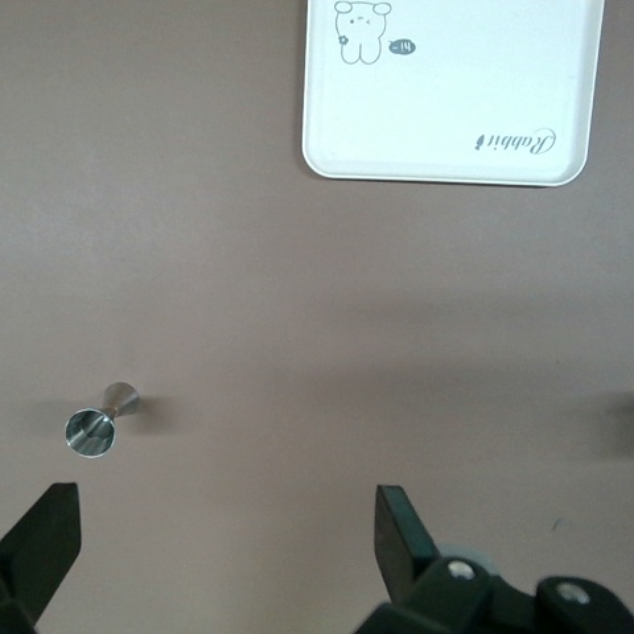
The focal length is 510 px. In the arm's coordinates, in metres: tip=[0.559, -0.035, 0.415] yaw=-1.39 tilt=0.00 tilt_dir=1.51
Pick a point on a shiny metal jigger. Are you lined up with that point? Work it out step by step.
Shiny metal jigger: pixel (89, 429)
Spot straight below the gripper: (251, 345)
Gap right in the picture ~ -0.158 m
Gap up in the picture ~ -0.067 m
Picture right, in the arm's axes = (cos(yaw), sin(yaw)) = (cos(-1.39), sin(-1.39)) = (0.180, -0.984)
Picture up, in the arm's axes = (-sin(yaw), cos(yaw)) = (0.984, 0.180)
Move = gap right * picture right + gap up * picture up = -0.158 * (0.180, -0.984) + (-0.067) * (0.984, 0.180) = (-0.094, 0.143) m
New position = tip + move = (0.559, -0.035) + (-0.094, 0.143) = (0.465, 0.108) m
Distance to move = sqrt((-0.094)**2 + 0.143**2) = 0.171 m
Lined up (within 0.02 m)? 0.171 >= 0.02, so no
